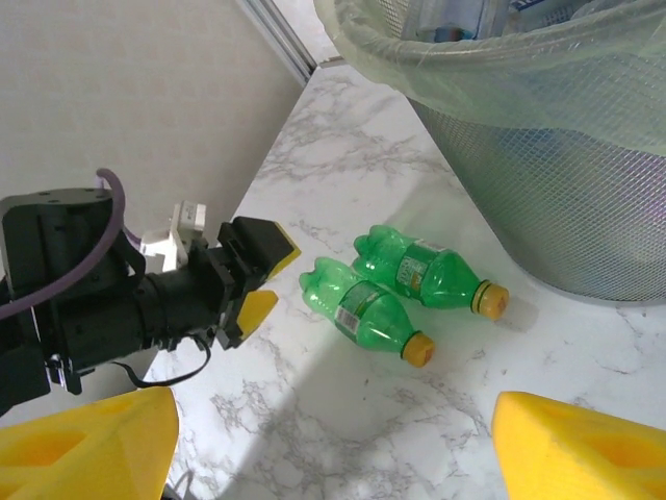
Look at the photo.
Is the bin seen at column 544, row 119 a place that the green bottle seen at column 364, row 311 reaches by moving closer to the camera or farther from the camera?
closer
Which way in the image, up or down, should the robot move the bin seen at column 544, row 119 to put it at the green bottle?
down
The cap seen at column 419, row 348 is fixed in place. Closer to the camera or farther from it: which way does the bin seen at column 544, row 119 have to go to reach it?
farther
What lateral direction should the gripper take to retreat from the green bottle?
left
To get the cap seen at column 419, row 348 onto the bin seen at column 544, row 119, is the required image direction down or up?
up
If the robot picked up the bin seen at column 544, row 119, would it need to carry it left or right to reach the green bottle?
left
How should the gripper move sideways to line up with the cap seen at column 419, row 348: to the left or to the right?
right
